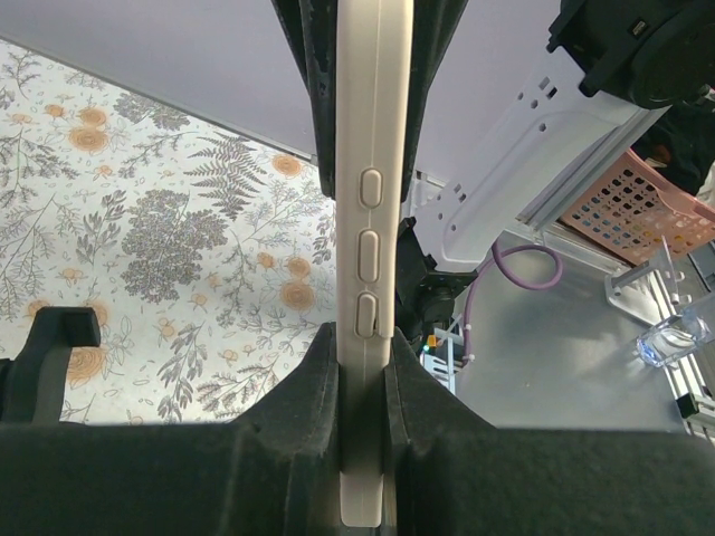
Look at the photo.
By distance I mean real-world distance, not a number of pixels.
How far does the point at column 669, row 247 sit from the point at column 82, row 61? Use a full sentence.
The Euclidean distance from the point at column 82, row 61 to the point at column 669, row 247 measures 95.1 centimeters.

Pick the nearer of the point at column 669, row 247 and the point at column 40, row 99. Use a full sentence.
Of the point at column 669, row 247 and the point at column 40, row 99, the lower depth value goes to the point at column 40, row 99.

Between the point at column 488, row 273 and the point at column 114, row 213, which is nearer the lens? Use a full sentence.
Between the point at column 488, row 273 and the point at column 114, row 213, the nearer to the camera turns out to be the point at column 114, row 213.

Depth of the point at column 530, row 307 from the viewer? Use a full sentence.
The point at column 530, row 307 lies at roughly 68.3 centimeters from the camera.

